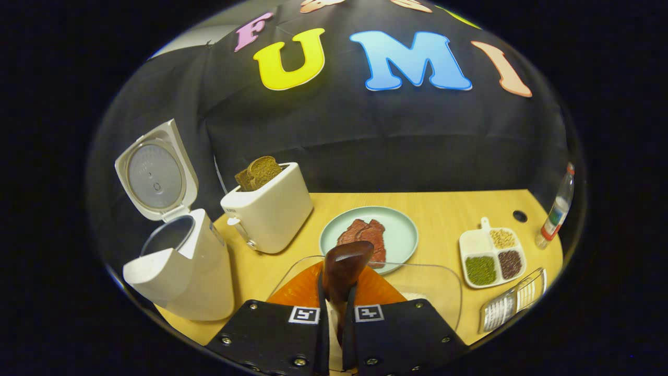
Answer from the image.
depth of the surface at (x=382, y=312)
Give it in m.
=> about 0.062 m
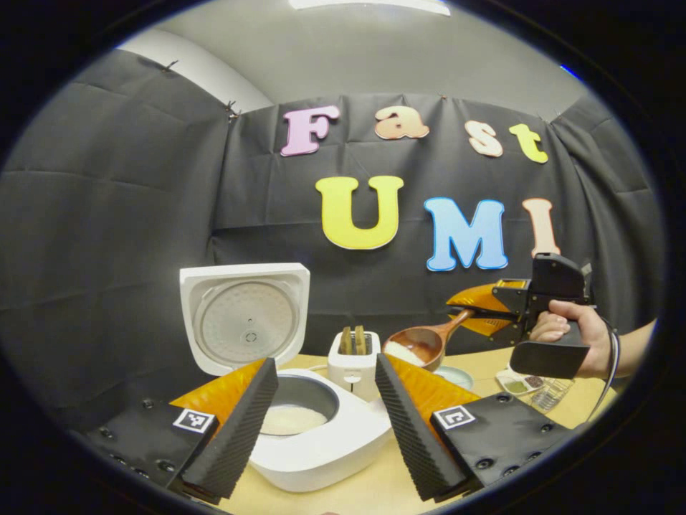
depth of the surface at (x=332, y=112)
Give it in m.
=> about 0.976 m
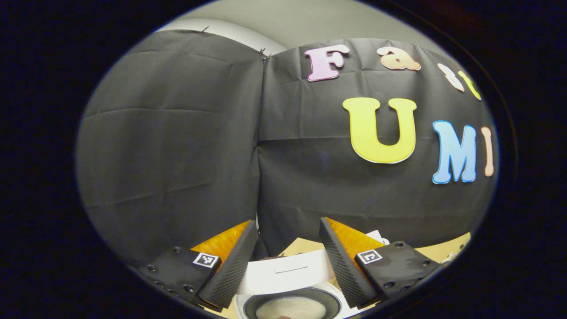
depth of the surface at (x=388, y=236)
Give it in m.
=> about 0.455 m
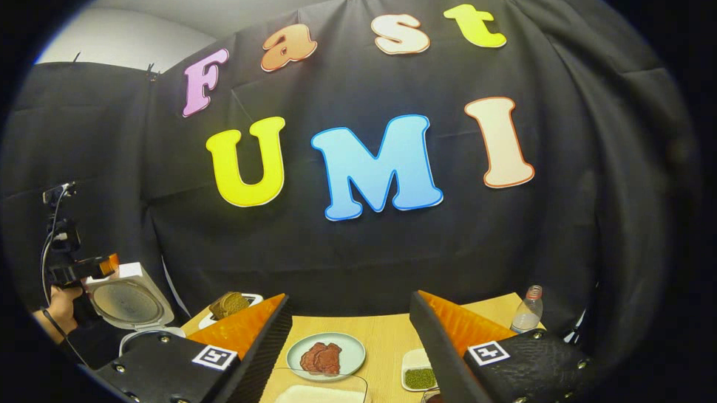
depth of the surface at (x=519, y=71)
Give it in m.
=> about 0.563 m
